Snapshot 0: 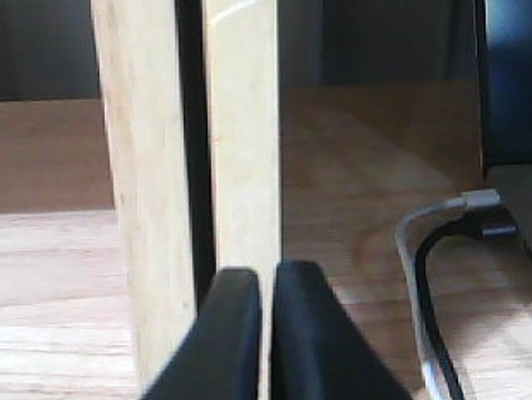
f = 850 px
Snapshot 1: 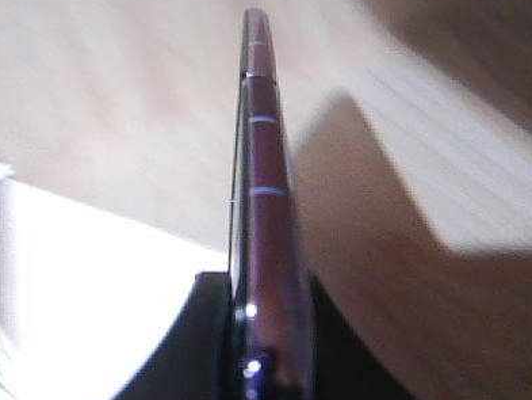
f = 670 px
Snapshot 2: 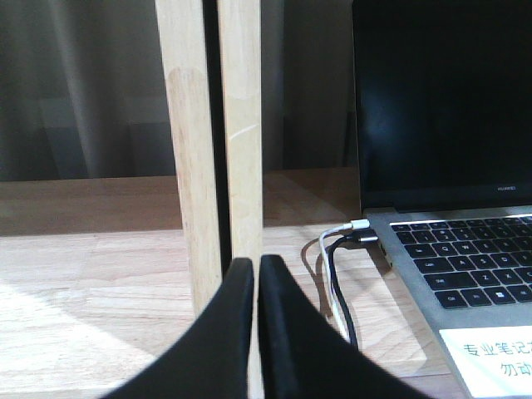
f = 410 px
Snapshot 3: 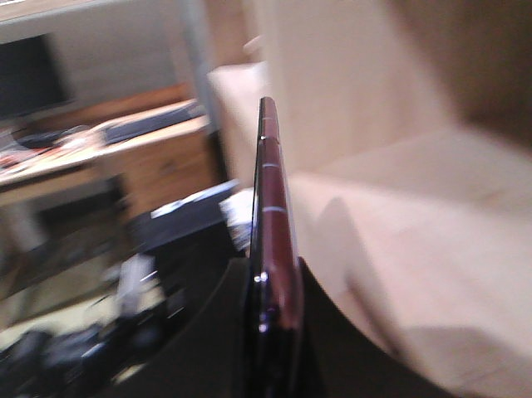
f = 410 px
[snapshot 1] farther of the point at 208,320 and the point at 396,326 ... The point at 396,326
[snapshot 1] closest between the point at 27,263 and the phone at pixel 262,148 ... The phone at pixel 262,148
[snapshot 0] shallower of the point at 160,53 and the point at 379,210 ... The point at 160,53
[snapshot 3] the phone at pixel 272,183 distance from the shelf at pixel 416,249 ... 236 millimetres
